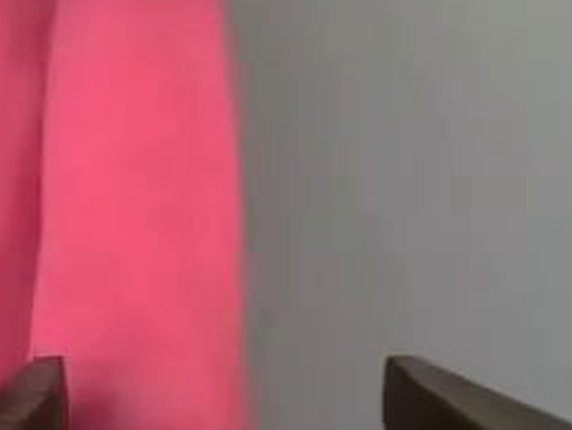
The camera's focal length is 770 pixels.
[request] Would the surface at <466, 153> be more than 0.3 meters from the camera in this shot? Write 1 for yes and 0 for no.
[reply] 0
